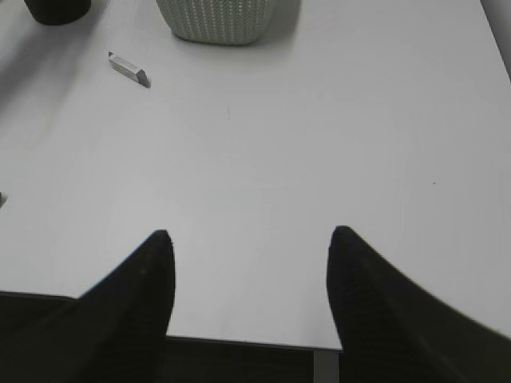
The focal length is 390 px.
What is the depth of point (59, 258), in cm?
34.0
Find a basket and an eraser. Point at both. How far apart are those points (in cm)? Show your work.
Basket: pixel (213, 21), depth ≈ 44.4 cm
Eraser: pixel (120, 64), depth ≈ 44.5 cm
Offset across the image ≈ 11.6 cm
Depth offset = 44.5 - 44.4 = 0.1 cm
Straight-line distance = √(offset across the image² + depth offset²) = √(11.6² + 0.1²) = 11.6 cm
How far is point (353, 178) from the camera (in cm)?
38.3
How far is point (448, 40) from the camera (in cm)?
48.5
